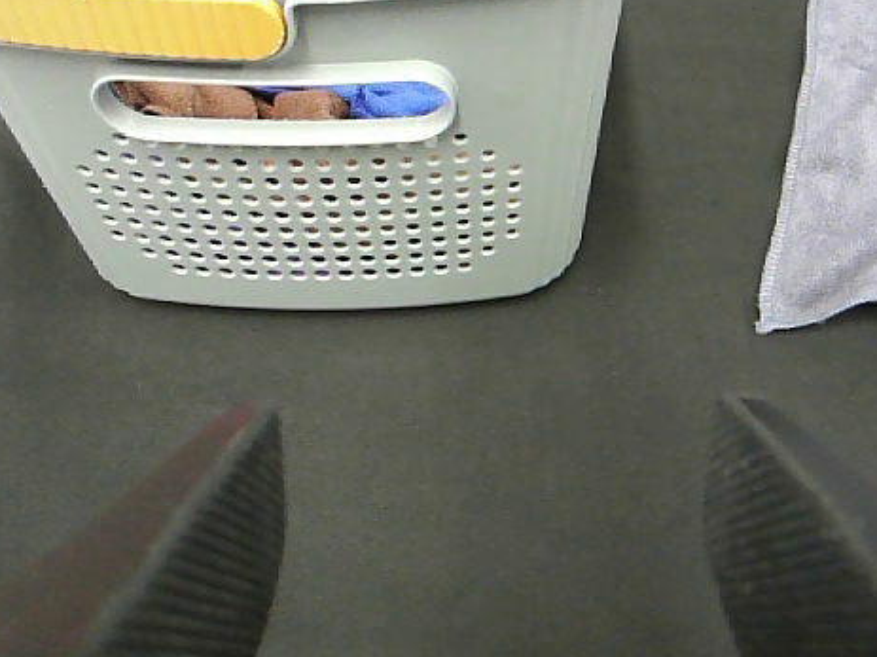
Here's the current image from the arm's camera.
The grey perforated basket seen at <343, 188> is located 24.1 centimetres from the end effector's fingertips.
